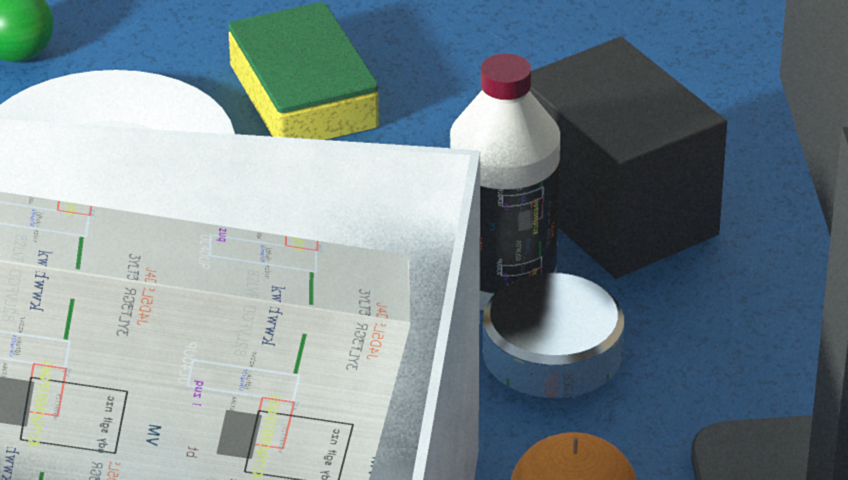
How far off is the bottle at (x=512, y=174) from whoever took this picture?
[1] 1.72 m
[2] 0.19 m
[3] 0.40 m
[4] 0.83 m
1
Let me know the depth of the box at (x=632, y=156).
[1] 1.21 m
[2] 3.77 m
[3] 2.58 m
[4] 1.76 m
4
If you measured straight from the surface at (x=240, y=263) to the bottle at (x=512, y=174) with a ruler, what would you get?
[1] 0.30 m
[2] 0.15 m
1
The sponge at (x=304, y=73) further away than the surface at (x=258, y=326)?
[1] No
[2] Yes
2
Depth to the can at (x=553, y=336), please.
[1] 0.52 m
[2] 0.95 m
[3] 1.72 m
3
